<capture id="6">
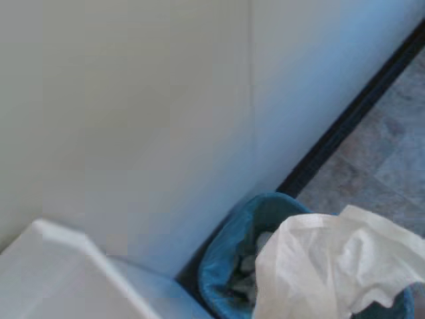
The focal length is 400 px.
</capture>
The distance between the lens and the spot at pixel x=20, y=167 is twenty-nine centimetres.
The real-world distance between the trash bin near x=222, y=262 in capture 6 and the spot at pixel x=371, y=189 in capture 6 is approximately fifty-six centimetres.
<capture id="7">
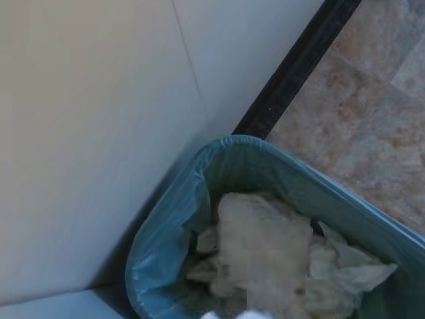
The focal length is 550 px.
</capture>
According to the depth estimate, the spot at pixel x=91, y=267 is sixty-two centimetres from the camera.
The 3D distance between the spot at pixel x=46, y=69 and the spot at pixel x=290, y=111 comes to seventy-five centimetres.
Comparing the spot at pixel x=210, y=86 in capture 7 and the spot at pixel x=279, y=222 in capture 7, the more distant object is the spot at pixel x=279, y=222 in capture 7.
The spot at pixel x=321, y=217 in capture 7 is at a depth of seventy-eight centimetres.
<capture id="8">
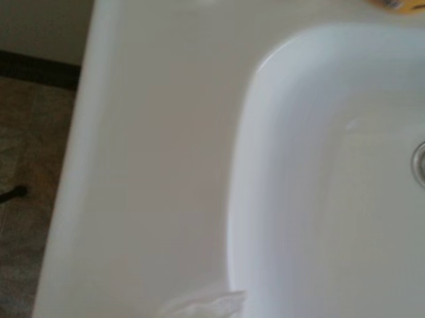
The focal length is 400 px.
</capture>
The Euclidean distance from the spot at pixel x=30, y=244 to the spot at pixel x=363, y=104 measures one hundred twelve centimetres.
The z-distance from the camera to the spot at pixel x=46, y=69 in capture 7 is thirty-one centimetres.
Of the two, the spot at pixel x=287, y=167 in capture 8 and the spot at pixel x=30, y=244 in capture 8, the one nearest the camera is the spot at pixel x=287, y=167 in capture 8.
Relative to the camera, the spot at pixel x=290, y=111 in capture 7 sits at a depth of one hundred two centimetres.
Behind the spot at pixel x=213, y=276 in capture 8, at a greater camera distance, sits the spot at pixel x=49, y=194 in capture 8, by eighty-seven centimetres.
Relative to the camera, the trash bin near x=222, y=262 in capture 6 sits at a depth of eighty-one centimetres.
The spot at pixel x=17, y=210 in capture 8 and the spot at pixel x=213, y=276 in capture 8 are one hundred five centimetres apart.
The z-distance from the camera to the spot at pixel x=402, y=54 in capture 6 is one hundred twenty-five centimetres.
